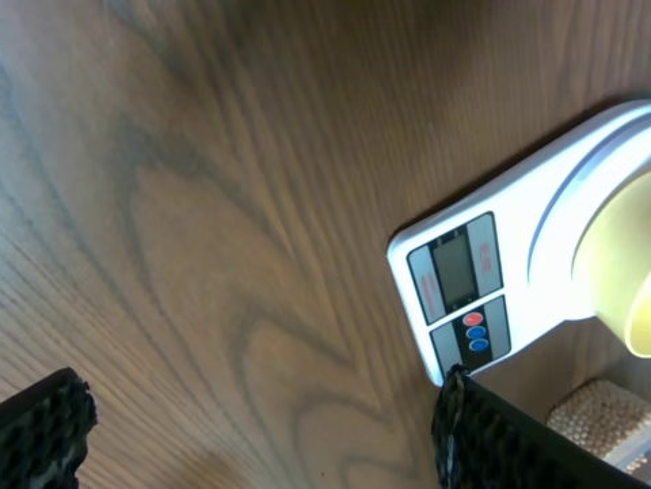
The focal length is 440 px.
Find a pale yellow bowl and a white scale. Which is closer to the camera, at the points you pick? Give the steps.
Pale yellow bowl: pixel (635, 264), depth ~ 22.3 cm
White scale: pixel (482, 258), depth ~ 26.1 cm
Depths: 22.3 < 26.1
Closer: pale yellow bowl
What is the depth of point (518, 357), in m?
0.375
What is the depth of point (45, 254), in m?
0.190
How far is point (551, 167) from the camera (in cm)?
24.3
